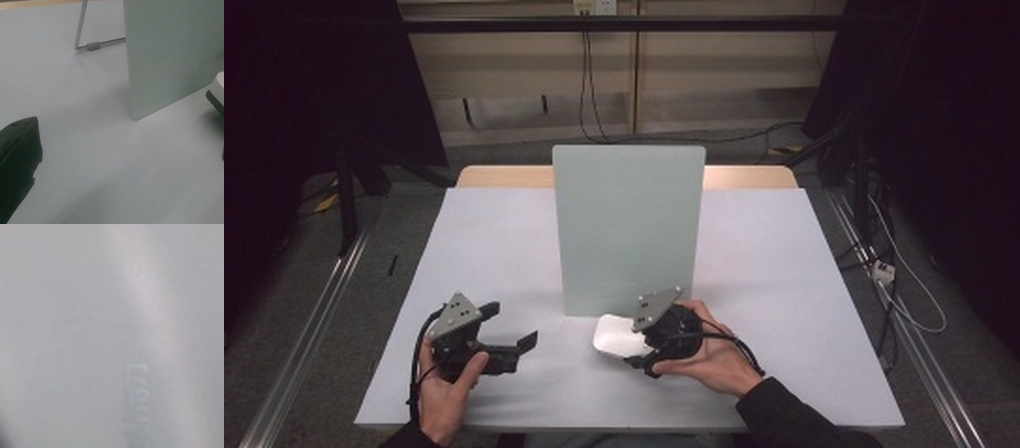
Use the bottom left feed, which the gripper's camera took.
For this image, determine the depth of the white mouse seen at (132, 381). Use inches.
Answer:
Approximately 3.2 in.
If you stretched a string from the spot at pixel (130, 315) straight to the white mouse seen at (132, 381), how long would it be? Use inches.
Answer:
Somewhere around 0.5 in.
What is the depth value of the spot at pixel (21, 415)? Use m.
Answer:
It's about 0.079 m away.
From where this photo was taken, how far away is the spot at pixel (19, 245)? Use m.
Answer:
It's roughly 0.088 m from the lens.
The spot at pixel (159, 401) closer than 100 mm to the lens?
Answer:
Yes
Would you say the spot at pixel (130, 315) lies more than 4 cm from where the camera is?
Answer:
Yes
